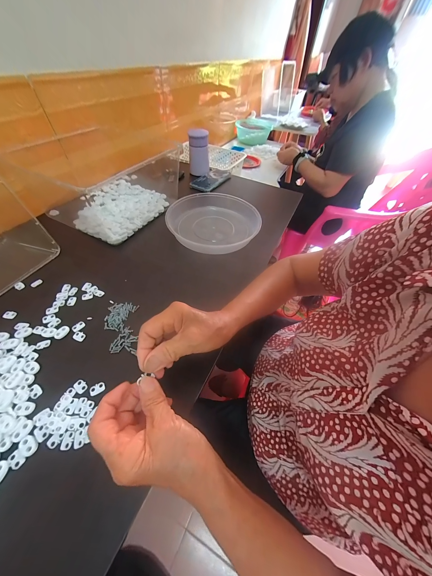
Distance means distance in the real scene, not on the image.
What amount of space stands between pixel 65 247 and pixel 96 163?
34.6 centimetres

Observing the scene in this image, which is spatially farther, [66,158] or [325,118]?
[325,118]

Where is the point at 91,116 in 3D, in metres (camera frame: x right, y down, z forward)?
(-0.355, -0.486, 0.559)

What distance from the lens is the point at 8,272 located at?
407 mm

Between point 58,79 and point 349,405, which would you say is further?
point 58,79

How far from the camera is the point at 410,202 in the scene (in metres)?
0.945

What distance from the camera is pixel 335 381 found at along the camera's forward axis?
8.41 inches

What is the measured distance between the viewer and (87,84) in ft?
1.720

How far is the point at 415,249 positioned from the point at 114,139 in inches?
32.47

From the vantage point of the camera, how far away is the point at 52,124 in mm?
498

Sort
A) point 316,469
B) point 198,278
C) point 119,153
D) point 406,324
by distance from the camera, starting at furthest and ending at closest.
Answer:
point 119,153 → point 198,278 → point 316,469 → point 406,324

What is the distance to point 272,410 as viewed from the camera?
1.081 ft

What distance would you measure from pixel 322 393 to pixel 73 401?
31.7cm

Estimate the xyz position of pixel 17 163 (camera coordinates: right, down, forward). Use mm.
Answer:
(-452, -284, 447)

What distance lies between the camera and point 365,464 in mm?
174

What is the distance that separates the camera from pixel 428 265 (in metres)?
0.166

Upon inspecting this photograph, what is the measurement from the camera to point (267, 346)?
0.424m

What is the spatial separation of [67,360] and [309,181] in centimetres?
104.9

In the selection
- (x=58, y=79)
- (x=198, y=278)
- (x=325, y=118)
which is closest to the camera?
(x=198, y=278)

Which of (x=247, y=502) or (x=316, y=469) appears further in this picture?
(x=316, y=469)

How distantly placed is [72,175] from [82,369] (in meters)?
0.572

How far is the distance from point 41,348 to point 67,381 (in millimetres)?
78

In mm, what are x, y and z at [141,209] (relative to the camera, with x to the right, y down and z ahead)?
(-206, -217, 543)
